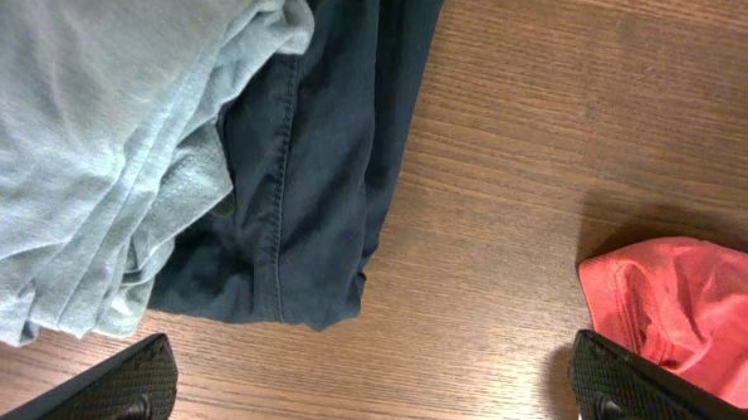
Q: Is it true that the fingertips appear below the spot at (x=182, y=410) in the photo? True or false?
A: False.
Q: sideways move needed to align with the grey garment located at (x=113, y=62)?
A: It's 3.0 inches left.
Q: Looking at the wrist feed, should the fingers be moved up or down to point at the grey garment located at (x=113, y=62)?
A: Up, as the camera sees it.
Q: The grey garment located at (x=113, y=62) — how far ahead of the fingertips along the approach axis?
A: About 2.2 inches along the axis.
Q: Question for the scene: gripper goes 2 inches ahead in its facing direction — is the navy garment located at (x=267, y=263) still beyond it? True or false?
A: true
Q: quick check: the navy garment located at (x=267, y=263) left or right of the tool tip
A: left
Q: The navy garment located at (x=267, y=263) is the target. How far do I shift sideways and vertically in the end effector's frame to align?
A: Move the gripper 1.9 inches left and 1.2 inches down.
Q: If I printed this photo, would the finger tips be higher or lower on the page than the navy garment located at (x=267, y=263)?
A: In the photo, the finger tips appear lower than the navy garment located at (x=267, y=263).
